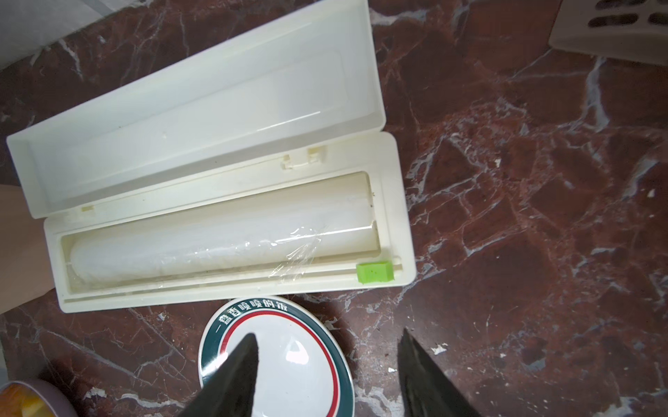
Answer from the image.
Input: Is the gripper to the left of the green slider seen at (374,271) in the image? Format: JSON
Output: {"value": true}
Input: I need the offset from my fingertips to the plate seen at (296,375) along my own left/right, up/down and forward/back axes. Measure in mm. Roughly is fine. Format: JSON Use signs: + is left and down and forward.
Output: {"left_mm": 34, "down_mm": 179, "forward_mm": 92}
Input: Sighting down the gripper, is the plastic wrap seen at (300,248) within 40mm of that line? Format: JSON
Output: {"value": true}
